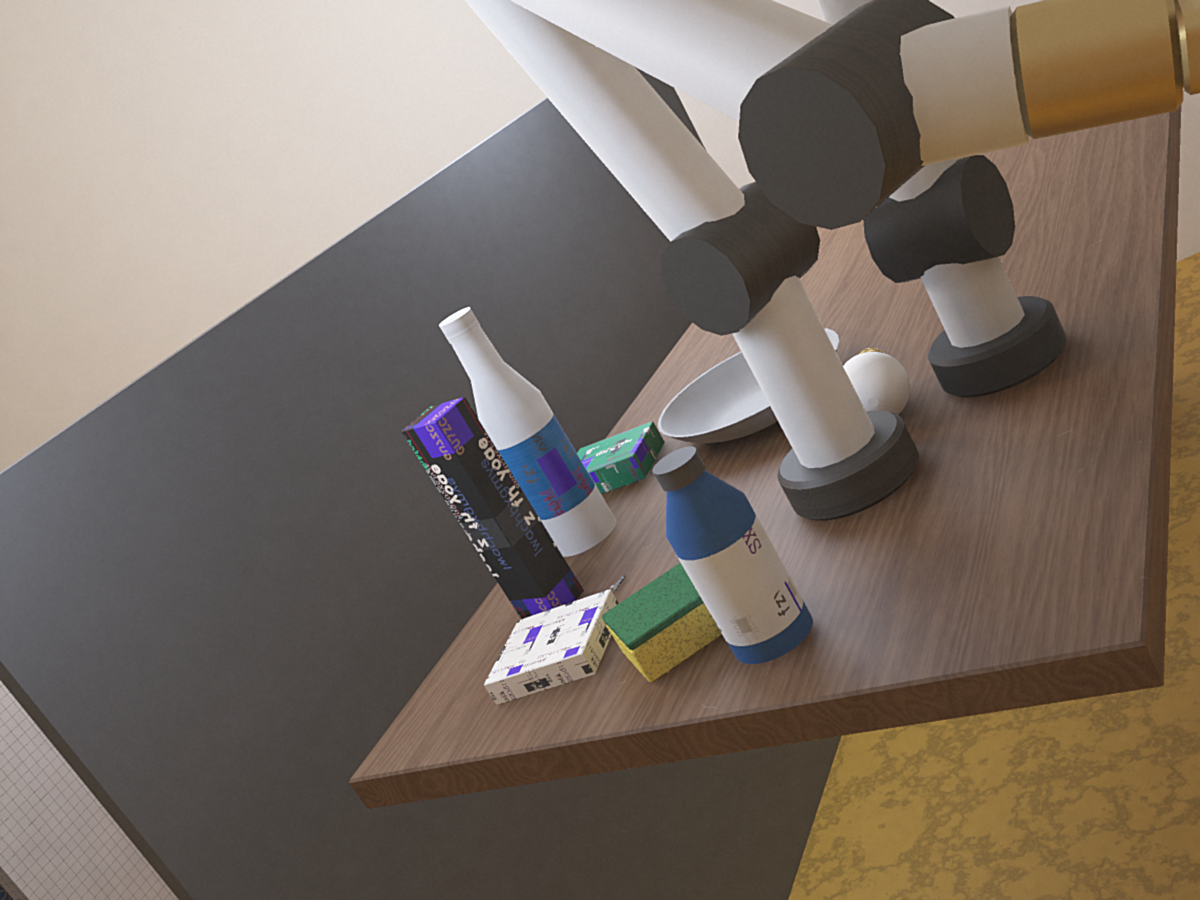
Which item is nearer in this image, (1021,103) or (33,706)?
(1021,103)

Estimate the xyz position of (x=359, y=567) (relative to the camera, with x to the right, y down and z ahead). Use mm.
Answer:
(-264, 129, 1365)

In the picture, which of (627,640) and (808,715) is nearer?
(808,715)

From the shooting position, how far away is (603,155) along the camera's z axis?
0.87 m

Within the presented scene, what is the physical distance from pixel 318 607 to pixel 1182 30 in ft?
3.36

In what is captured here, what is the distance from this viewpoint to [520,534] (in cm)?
97.9

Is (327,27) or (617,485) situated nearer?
(617,485)

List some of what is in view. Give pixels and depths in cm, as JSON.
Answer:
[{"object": "bottle", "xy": [531, 442], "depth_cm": 105.9}, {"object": "box", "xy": [492, 508], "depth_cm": 96.4}]

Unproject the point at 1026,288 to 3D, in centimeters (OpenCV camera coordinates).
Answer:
(37.8, -14.3, 110.1)

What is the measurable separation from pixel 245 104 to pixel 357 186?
36.0 cm

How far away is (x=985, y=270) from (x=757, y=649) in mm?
357

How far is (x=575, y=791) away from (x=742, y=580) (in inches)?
34.59

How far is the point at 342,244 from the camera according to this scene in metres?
1.48

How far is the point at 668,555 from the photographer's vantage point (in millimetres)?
995

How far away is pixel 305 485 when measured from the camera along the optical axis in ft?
4.38

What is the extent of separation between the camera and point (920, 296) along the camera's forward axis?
1.22 m

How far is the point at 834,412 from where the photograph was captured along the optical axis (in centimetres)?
88.5

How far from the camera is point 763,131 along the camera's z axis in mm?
561
